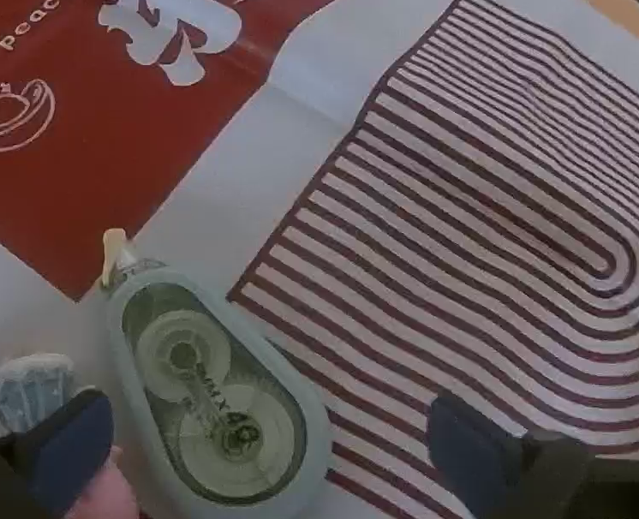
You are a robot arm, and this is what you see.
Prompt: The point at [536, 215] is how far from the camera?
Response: Approximately 211 millimetres

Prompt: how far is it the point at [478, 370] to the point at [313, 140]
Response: Approximately 95 millimetres

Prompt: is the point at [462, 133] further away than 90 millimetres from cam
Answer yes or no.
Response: Yes

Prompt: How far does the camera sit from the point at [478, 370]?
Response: Approximately 192 millimetres

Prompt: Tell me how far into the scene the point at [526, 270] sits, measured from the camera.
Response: Approximately 208 millimetres

